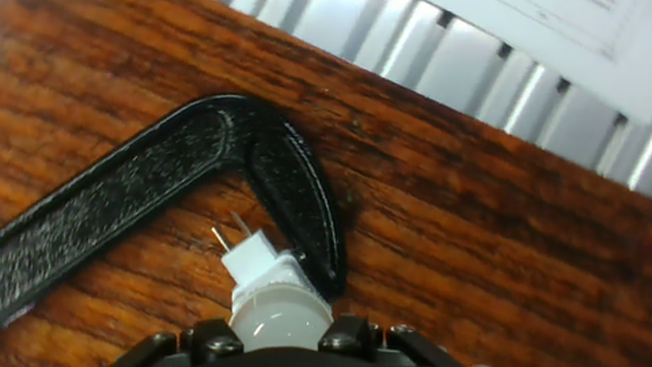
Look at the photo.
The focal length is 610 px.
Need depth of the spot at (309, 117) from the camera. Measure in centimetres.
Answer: ~35.4 centimeters
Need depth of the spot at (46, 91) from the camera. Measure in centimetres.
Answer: ~34.3 centimeters
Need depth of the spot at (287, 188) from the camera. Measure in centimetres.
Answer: ~34.0 centimeters
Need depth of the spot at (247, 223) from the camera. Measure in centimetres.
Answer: ~35.6 centimeters
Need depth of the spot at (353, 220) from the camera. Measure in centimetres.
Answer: ~35.9 centimeters
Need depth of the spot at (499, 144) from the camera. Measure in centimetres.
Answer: ~36.1 centimeters
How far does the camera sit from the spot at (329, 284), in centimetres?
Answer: ~34.1 centimeters
